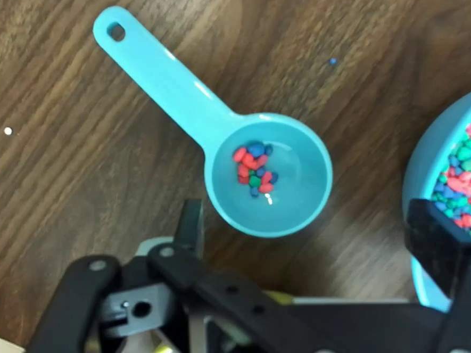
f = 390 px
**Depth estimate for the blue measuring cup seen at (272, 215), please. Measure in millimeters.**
213 mm.

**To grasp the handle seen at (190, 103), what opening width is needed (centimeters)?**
2.3 cm.

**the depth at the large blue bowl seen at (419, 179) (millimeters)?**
183 mm.

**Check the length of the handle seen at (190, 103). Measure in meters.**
0.088 m.

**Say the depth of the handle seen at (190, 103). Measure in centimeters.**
20.4 cm.

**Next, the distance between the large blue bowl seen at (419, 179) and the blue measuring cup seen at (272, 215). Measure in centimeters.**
7.5 cm.

